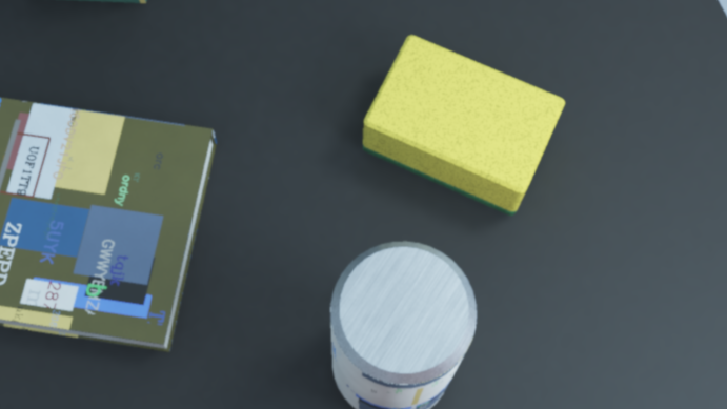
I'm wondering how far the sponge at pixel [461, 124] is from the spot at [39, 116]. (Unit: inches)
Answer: 9.7
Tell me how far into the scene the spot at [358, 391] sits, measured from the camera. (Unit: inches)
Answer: 20.1
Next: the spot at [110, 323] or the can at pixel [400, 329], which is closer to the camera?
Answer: can at pixel [400, 329]
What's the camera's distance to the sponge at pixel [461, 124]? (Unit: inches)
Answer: 22.9
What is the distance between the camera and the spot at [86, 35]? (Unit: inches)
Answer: 25.3
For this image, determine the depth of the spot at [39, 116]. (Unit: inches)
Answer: 23.7
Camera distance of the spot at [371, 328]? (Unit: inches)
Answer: 18.1
